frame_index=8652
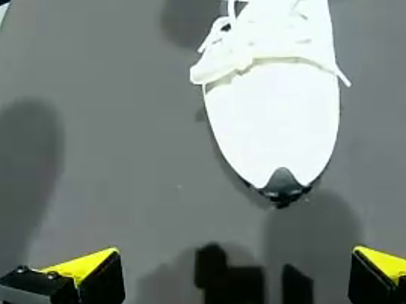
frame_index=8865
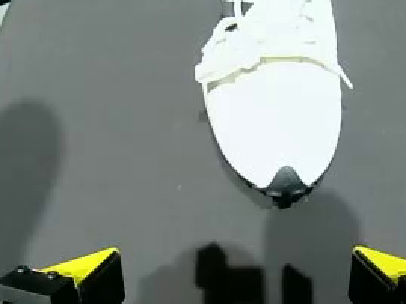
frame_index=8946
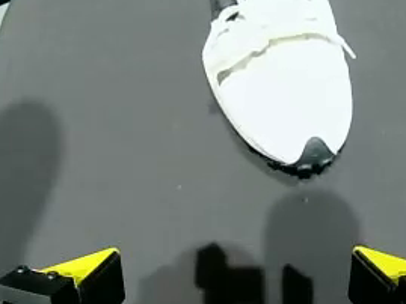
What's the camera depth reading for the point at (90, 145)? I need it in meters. 0.278
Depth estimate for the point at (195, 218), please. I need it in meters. 0.244
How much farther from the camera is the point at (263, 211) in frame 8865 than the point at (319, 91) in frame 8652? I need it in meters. 0.041
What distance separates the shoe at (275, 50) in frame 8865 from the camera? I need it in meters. 0.199
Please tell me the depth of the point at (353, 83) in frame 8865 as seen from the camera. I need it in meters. 0.258
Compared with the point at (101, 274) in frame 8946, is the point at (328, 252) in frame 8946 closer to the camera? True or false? false
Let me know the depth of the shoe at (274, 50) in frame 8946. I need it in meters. 0.208
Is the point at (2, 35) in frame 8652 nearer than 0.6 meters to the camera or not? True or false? true
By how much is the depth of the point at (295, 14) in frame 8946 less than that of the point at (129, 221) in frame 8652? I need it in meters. 0.046
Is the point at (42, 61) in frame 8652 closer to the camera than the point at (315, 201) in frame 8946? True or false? false
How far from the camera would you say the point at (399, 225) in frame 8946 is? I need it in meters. 0.215
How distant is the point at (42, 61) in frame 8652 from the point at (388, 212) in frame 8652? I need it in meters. 0.378
